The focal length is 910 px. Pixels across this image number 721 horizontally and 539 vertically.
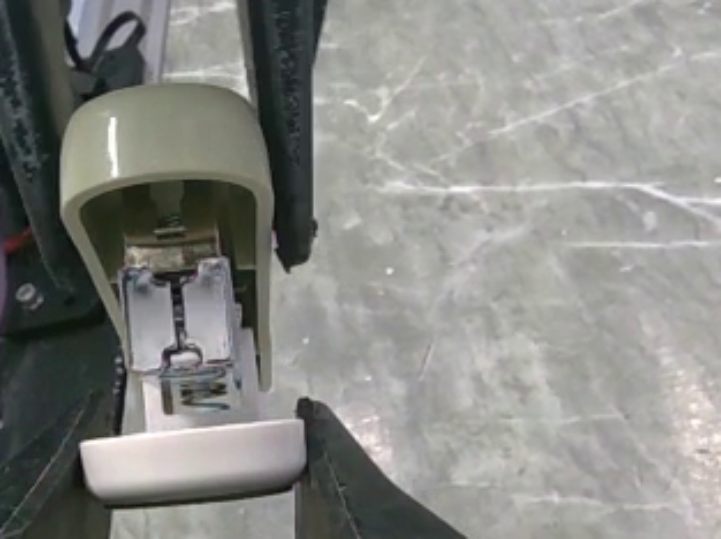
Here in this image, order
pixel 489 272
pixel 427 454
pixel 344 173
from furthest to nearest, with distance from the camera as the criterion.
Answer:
1. pixel 344 173
2. pixel 489 272
3. pixel 427 454

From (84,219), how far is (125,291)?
0.037ft

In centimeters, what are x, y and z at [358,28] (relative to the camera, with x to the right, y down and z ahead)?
(-0.3, -12.5, 48.3)

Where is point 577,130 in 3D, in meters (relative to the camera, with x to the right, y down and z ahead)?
(0.088, -0.057, 0.394)

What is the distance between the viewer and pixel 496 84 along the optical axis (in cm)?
42.5

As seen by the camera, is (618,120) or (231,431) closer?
(231,431)

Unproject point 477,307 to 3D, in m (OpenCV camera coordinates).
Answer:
(0.043, 0.015, 0.351)

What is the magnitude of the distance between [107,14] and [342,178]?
246mm

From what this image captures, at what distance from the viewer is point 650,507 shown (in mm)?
288

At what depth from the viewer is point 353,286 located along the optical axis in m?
0.375

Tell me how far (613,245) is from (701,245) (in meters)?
0.029

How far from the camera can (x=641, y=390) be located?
12.31 inches

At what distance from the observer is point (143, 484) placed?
10.6 cm

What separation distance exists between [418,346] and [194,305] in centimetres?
23.2

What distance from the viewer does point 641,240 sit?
350 millimetres

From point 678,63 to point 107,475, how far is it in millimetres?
352

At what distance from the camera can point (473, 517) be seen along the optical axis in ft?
0.985

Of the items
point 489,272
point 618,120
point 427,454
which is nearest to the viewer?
point 427,454

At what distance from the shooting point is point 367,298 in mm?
369

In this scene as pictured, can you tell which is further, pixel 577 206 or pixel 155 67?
pixel 155 67

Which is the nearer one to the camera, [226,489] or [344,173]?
[226,489]

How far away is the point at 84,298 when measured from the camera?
1.320 feet

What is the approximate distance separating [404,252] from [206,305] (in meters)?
0.261
